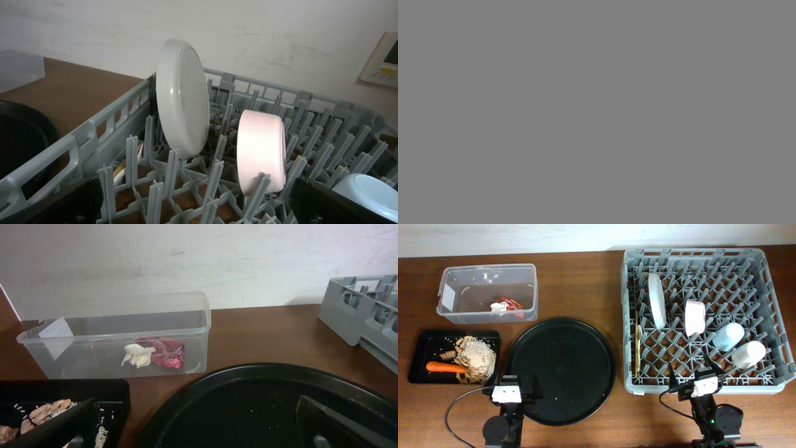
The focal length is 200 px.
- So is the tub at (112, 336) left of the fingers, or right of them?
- left
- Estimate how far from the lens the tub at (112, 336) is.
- around 30.8 cm
